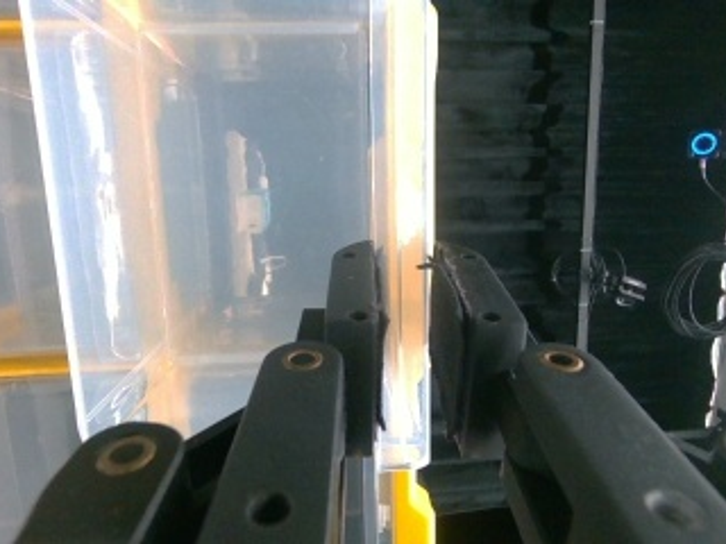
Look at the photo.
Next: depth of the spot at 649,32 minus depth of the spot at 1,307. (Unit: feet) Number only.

6.0

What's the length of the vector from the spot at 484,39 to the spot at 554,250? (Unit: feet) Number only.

3.0

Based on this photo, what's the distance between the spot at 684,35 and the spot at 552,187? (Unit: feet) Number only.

2.7

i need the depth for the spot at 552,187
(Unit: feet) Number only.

6.7

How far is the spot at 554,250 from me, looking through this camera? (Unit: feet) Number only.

6.8

